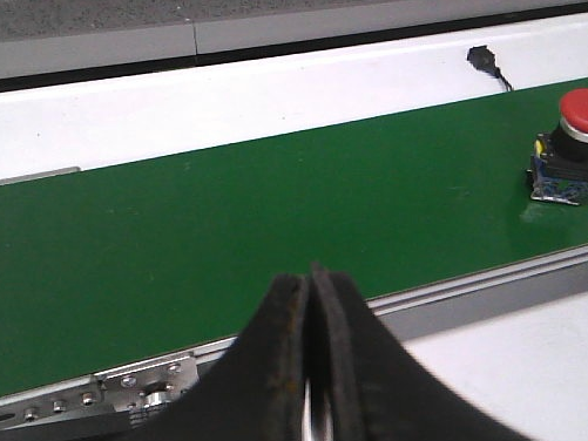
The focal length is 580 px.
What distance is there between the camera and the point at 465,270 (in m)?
0.366

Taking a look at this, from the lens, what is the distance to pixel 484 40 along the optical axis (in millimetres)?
625

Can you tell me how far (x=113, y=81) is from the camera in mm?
567

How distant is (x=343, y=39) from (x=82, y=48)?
264mm

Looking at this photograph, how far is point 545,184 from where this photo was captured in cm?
39.1

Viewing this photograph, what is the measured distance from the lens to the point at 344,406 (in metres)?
0.072

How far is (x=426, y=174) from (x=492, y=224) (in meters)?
0.058

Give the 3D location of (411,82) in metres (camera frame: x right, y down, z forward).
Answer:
(0.120, -0.141, 0.582)

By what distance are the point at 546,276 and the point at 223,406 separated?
0.371 m

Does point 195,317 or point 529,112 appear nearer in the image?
point 195,317

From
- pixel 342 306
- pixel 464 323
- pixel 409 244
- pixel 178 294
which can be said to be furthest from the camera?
pixel 464 323

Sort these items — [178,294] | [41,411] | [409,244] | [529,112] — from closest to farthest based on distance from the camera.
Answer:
1. [41,411]
2. [178,294]
3. [409,244]
4. [529,112]

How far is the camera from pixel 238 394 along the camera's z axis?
0.235 ft

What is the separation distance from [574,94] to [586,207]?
8.2 cm

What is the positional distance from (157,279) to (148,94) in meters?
0.265

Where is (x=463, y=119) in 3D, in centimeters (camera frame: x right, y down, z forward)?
(13.3, -8.0, 45.0)

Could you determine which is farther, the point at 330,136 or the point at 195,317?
the point at 330,136

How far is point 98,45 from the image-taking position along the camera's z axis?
54.2cm

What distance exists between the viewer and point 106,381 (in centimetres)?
31.9

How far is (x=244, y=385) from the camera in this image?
2.91 inches

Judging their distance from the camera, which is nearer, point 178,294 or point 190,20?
point 178,294

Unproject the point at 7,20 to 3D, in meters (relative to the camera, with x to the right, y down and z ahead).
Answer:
(-0.245, -0.172, 0.496)

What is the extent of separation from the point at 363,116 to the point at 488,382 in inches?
10.48
